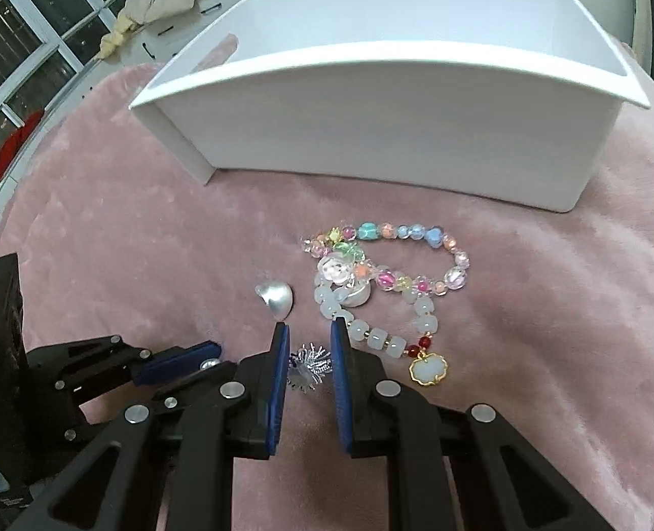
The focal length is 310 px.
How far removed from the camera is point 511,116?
94 mm

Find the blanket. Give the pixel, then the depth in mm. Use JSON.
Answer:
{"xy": [109, 242], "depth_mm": 276}

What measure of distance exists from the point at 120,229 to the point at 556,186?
14.55 inches

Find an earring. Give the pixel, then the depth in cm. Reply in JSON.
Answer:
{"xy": [276, 301], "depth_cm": 18.2}

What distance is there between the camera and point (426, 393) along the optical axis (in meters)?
0.14

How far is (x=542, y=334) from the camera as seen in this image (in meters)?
0.12

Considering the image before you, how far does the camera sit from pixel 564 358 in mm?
113

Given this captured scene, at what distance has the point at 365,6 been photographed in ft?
0.64

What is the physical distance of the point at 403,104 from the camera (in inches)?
4.42

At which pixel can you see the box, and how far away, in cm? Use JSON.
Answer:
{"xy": [393, 136], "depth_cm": 13.6}

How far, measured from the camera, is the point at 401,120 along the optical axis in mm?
123

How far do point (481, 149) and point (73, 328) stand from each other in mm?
376

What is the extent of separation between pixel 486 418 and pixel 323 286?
125 millimetres

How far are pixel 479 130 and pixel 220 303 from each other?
181 mm

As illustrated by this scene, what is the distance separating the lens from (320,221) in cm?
20.1

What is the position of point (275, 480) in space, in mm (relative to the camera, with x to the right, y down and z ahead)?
(-25, 114, 134)

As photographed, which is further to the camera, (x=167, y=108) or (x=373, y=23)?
(x=373, y=23)

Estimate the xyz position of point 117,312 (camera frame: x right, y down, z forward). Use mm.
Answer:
(-185, 44, 230)

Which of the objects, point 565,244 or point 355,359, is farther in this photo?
point 565,244

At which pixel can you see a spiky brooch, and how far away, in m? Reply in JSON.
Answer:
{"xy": [309, 365], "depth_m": 0.133}

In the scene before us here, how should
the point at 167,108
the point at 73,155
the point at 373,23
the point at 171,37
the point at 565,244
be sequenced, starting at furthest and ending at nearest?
the point at 171,37 → the point at 73,155 → the point at 373,23 → the point at 167,108 → the point at 565,244
